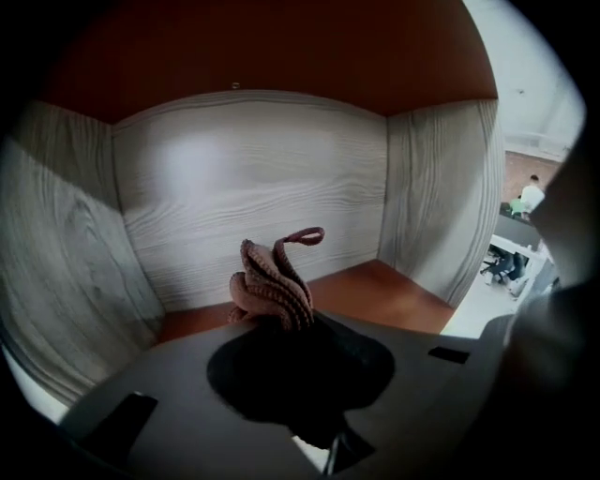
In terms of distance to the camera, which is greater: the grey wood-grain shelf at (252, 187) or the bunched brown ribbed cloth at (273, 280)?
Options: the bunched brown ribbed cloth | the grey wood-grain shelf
the grey wood-grain shelf

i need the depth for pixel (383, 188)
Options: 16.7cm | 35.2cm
16.7cm

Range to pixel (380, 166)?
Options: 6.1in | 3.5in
6.1in

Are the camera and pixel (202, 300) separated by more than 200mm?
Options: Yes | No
No

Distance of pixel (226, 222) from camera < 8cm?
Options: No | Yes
No

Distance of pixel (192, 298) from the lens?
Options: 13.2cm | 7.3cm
13.2cm

